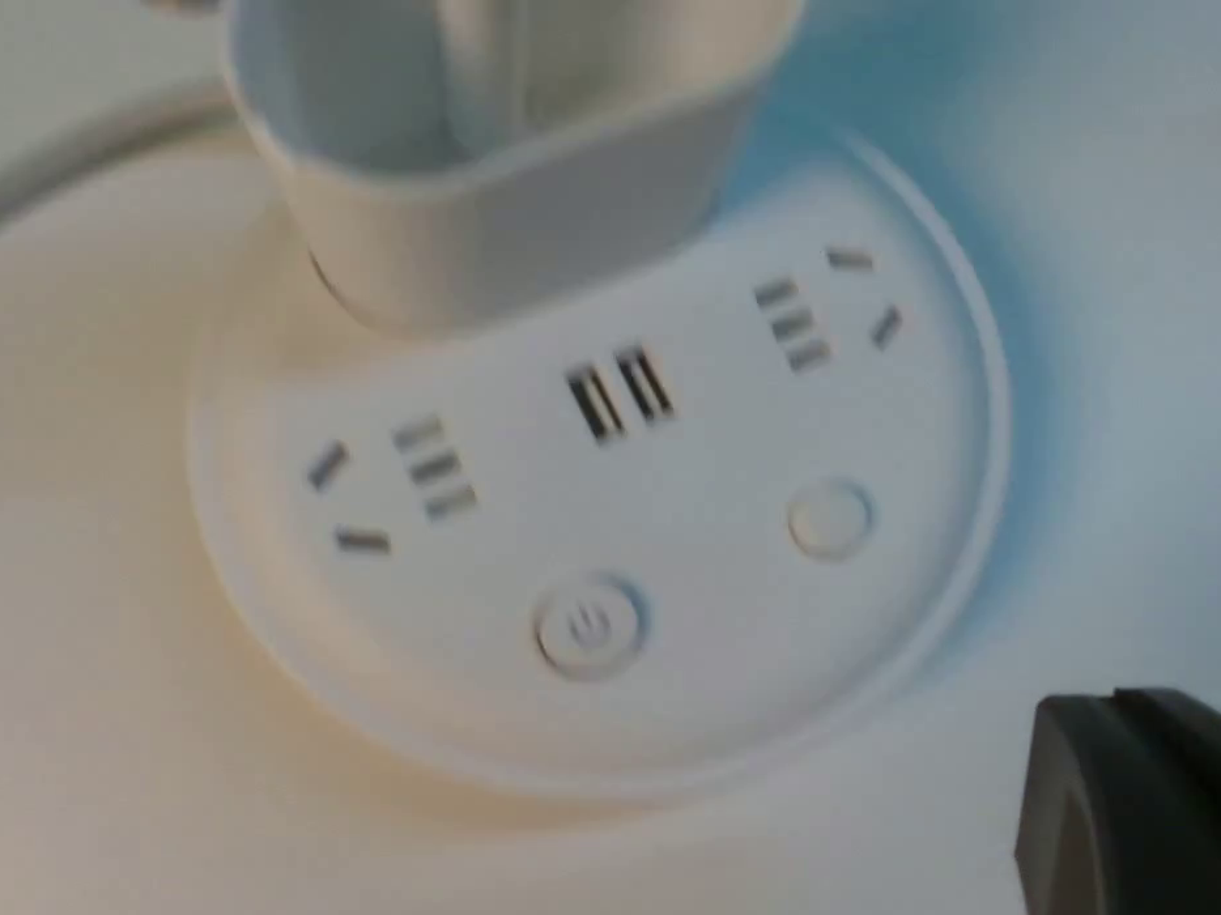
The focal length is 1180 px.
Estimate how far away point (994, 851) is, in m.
0.210
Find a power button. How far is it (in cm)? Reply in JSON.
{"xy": [588, 628], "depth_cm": 17.8}
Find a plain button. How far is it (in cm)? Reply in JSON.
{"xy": [828, 519], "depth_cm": 18.5}
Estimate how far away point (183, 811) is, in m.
0.196
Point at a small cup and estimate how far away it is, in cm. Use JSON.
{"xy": [480, 171], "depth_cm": 13.4}
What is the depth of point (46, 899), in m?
0.191
